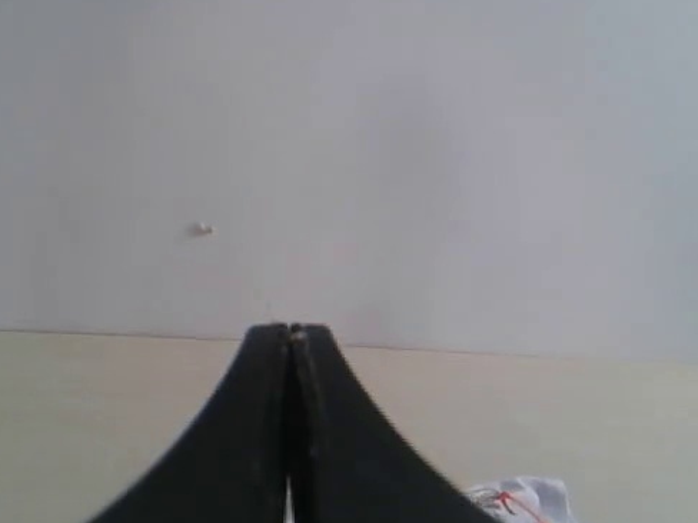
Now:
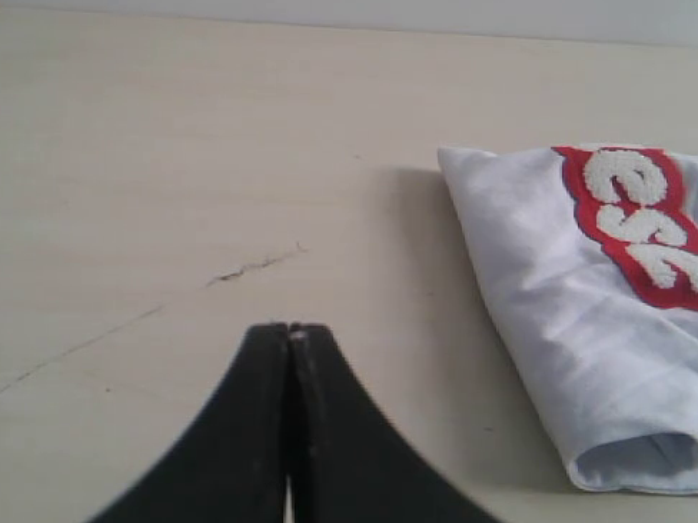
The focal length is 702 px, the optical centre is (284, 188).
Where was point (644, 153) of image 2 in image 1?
hidden
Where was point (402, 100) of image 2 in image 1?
[169, 426]
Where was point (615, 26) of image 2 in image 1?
[359, 336]
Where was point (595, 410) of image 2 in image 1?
out of view
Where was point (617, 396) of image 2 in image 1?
out of view
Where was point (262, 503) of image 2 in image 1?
on the gripper
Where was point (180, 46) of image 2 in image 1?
out of view
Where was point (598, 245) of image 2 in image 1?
out of view
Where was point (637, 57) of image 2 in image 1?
[377, 365]
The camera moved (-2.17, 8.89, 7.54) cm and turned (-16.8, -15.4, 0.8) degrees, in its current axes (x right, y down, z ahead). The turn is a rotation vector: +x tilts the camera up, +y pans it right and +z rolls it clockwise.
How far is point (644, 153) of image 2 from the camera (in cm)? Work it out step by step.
Same point in image 1: hidden, so can't triangulate
Depth by eye ≈ 43.0 cm
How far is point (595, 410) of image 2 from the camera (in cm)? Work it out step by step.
Same point in image 1: out of view, so can't triangulate
Depth by eye ≈ 29.0 cm
